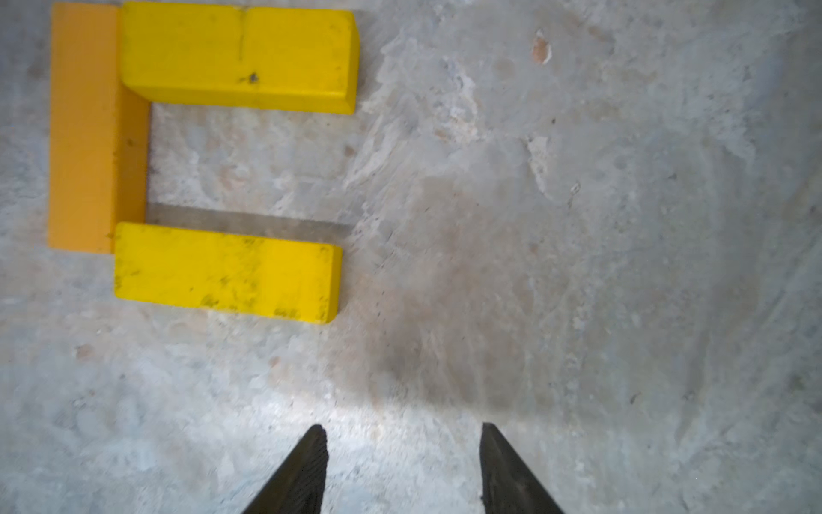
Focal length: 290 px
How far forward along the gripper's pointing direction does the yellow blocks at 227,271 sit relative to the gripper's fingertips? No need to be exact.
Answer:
The forward distance from the fingertips along the approach axis to the yellow blocks at 227,271 is 4 centimetres.
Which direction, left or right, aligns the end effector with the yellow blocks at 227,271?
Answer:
Relative to the end effector, the yellow blocks at 227,271 falls on the left.
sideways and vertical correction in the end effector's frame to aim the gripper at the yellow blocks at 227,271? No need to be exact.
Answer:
Aligning the claw with the yellow blocks at 227,271 in the gripper's own frame takes 7 centimetres left and 4 centimetres up.
